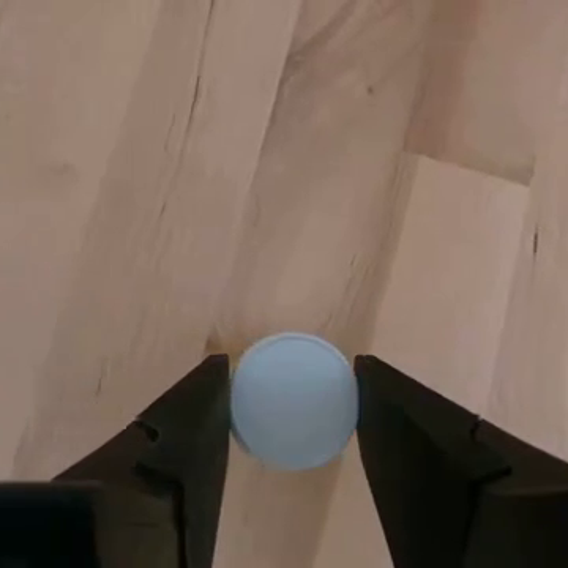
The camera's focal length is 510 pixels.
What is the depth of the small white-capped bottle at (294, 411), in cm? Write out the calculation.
Actual size: about 2.6 cm
Opposite edges: (294, 333), (294, 470)
Size in the image = 470 - 333 = 137 px
Distance from the camera = focal length * actual size / size in the image = 510 * 2.6 / 137 = 9.7 cm
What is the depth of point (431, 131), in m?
0.17
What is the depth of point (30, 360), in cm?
15.7
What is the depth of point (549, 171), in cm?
17.6
